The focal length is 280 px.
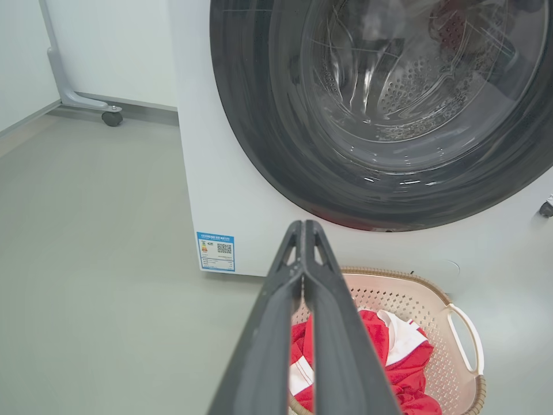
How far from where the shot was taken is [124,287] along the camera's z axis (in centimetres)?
60.3

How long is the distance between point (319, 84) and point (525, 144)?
0.306 metres

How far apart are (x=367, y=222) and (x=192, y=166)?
286mm

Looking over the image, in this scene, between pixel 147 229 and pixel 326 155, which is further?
pixel 147 229

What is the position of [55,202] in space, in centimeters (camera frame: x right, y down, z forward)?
(-58.0, -1.3, 77.1)

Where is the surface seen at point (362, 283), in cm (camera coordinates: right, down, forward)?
(16.2, 14.2, 51.0)

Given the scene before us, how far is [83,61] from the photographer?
42.09 inches

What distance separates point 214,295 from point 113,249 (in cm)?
27.2

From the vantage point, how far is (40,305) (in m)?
0.553

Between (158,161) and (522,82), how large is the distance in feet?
3.132

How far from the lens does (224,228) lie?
1.709 feet

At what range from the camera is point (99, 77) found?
1.110 metres

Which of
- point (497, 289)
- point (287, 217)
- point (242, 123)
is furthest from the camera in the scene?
point (497, 289)

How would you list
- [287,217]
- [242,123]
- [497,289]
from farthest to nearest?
1. [497,289]
2. [287,217]
3. [242,123]

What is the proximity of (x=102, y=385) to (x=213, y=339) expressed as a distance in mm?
187

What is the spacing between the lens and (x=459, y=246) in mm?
513

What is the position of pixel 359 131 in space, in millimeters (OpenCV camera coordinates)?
(123, -113, 411)

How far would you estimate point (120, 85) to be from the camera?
1.122m

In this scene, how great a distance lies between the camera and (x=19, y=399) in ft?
1.402

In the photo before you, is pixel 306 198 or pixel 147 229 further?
pixel 147 229

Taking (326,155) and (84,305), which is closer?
(326,155)

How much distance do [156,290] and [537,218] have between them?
129.3 centimetres

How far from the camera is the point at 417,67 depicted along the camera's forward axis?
371 millimetres
